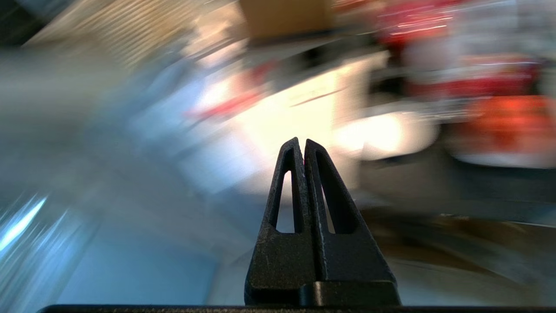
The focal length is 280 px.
Input: Find the depth of point column 238, row 159. (in metres) Digits only.
Output: 0.565
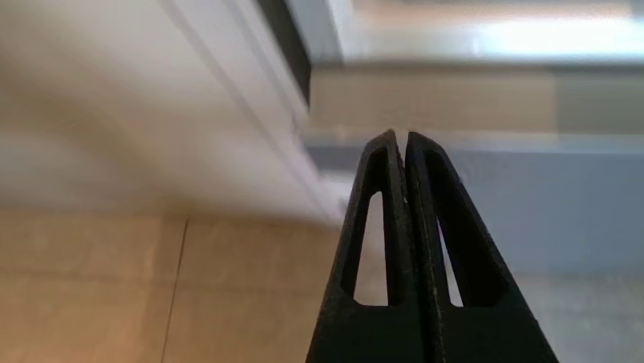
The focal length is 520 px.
Input: Find the depth of point column 29, row 6. (in metres) Digits only.
Output: 0.439
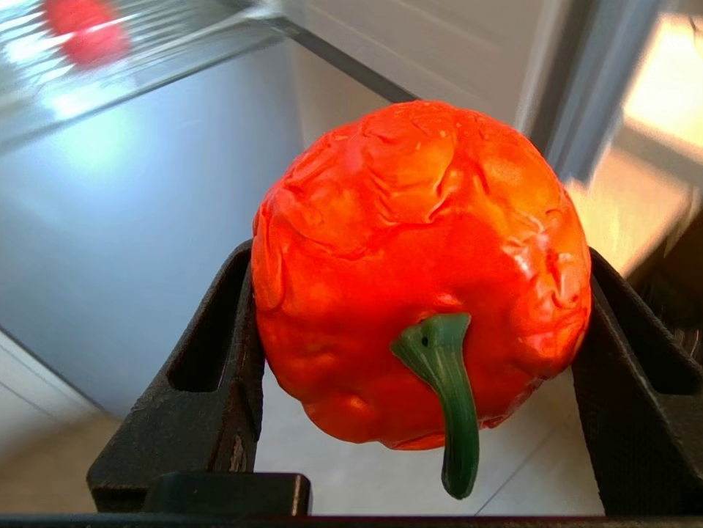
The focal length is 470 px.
Input: Find the depth of point column 28, row 128. (in metres) Digits only.
Output: 0.477
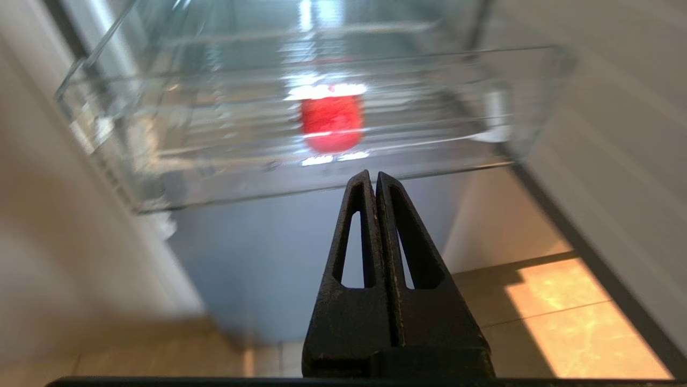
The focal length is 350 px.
Input: Find the depth of point column 158, row 206. (in metres) Digits only.
Output: 0.364
